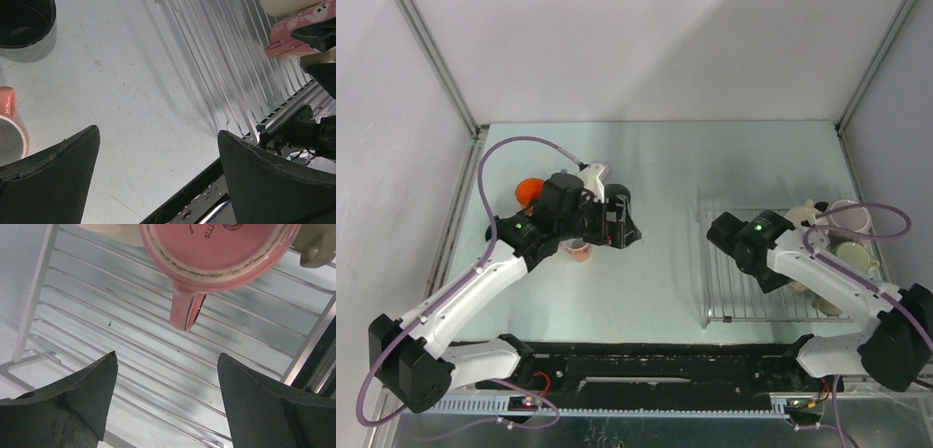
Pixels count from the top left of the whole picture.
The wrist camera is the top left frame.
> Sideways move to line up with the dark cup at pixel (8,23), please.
19.9cm to the left
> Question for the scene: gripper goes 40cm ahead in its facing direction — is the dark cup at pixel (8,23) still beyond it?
no
